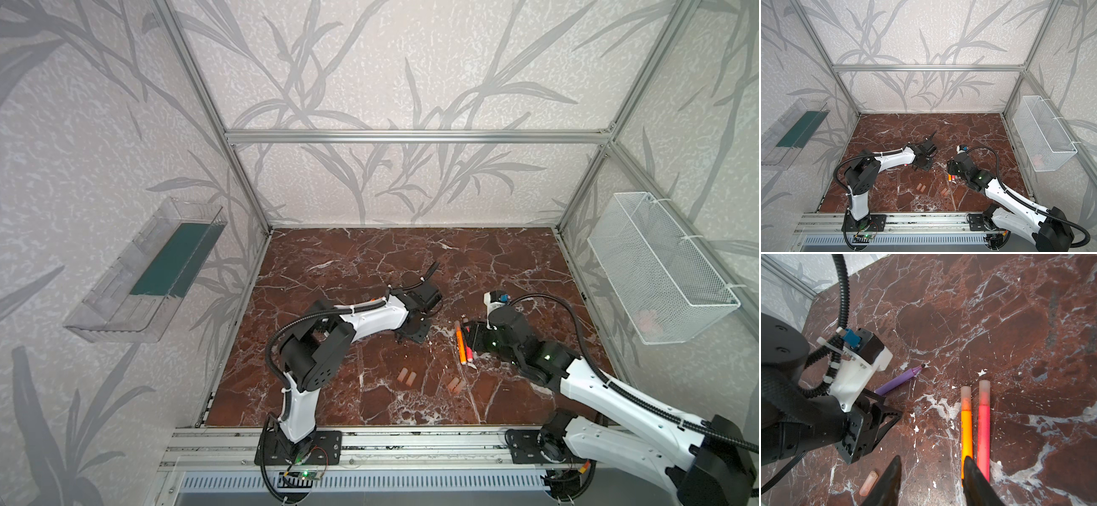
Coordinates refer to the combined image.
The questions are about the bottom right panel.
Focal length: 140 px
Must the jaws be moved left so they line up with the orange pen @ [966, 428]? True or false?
false
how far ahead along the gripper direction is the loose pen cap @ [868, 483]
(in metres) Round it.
0.09
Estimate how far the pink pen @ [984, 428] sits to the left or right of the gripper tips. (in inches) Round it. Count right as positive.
3
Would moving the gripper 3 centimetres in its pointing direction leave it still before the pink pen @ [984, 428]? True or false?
true
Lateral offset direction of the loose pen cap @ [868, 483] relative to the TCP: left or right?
left
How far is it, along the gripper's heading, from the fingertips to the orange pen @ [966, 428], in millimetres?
91
